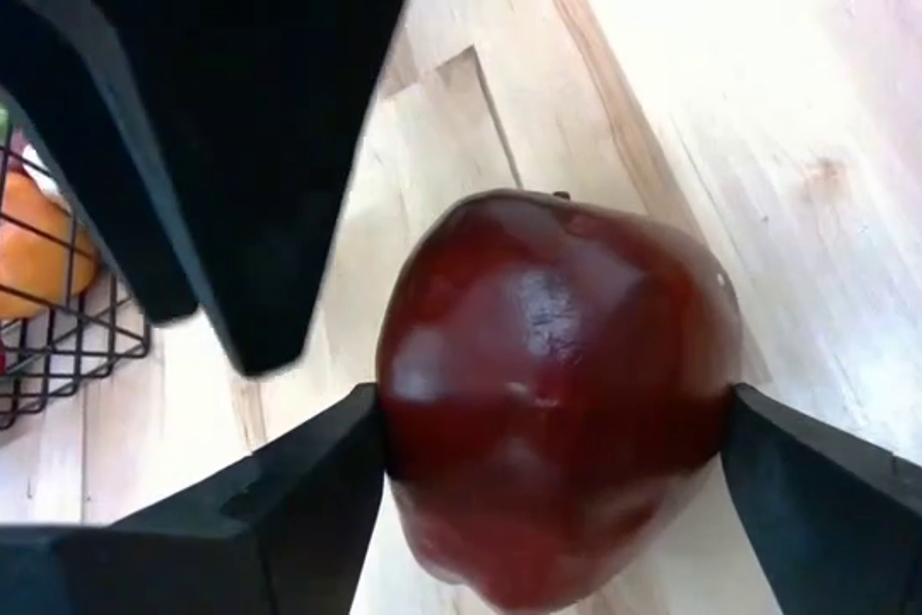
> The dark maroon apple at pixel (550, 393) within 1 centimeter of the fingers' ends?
No.
